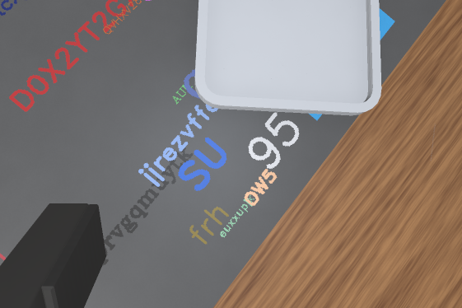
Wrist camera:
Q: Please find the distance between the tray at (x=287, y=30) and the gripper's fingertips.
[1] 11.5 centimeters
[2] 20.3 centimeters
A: 2
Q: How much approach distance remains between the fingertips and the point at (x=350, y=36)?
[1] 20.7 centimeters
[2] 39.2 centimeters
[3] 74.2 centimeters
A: 1
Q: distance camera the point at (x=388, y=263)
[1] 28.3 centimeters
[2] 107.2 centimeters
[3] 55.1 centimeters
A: 1
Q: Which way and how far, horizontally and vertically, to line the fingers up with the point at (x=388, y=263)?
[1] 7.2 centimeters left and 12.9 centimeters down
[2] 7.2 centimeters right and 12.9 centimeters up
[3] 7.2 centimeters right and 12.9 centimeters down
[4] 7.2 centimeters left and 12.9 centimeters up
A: 3
